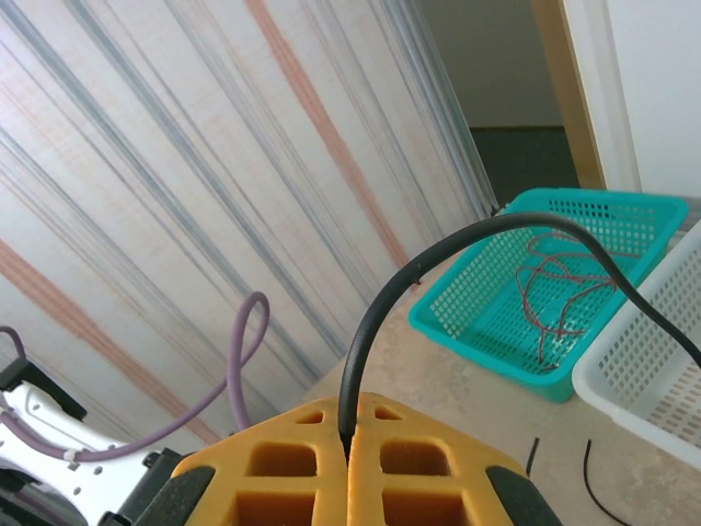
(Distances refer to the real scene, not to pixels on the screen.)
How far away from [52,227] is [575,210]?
0.819m

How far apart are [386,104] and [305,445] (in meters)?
0.836

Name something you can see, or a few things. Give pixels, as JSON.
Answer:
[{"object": "black cable", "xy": [461, 237]}]

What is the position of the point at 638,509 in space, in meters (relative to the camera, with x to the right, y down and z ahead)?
(0.298, 0.255, 0.440)

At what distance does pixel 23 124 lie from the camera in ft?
1.906

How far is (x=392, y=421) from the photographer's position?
7.9 centimetres

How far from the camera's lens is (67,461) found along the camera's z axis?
0.341 metres

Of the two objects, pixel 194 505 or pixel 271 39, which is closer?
pixel 194 505

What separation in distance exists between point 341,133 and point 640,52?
477 mm

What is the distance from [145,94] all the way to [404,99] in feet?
1.542

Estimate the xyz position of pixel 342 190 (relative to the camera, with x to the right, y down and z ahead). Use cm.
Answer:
(-1.1, -13.6, 83.6)

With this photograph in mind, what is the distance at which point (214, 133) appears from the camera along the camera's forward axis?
70.0cm

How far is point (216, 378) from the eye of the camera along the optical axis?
0.803 m

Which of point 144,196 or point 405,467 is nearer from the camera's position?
point 405,467

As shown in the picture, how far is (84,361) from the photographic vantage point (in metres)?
0.690

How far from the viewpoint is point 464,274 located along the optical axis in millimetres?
723

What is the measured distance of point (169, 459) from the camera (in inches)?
13.16

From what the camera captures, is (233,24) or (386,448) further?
(233,24)
